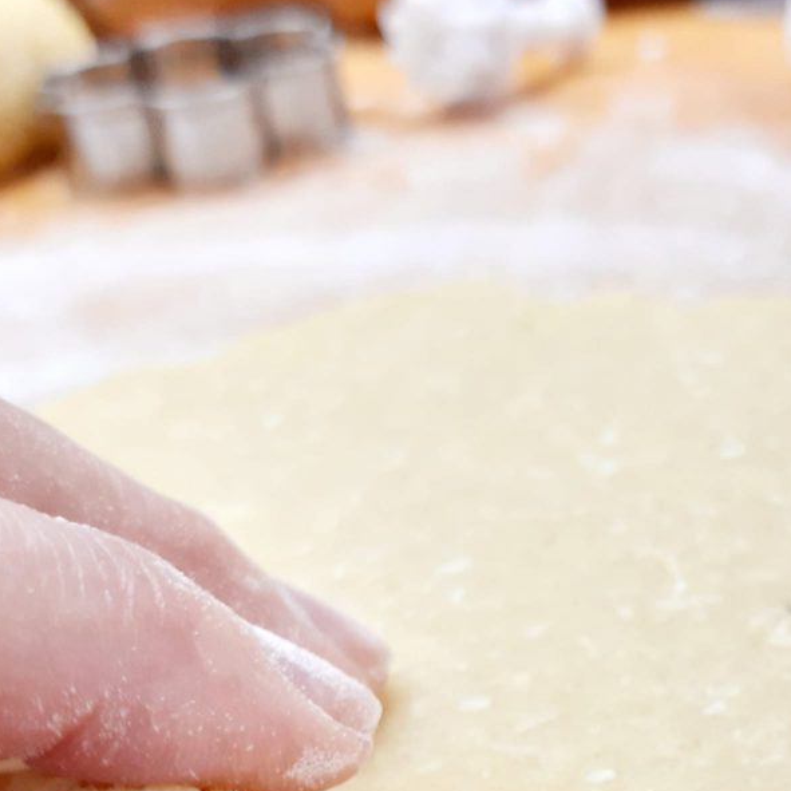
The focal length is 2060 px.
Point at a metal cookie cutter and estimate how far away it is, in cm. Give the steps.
Location: (201, 101)
Edges: (66, 129), (335, 71)
Span in the image = √((335 - 66)² + (129 - 71)²) = 275 px
Physical span ≈ 6.1 cm
Distance = focal length · physical span / span in the image = 2060 · 6.1 / 275 = 45.7 cm
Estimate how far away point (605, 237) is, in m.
0.40
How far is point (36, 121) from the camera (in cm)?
46.5
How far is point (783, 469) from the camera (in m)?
0.31
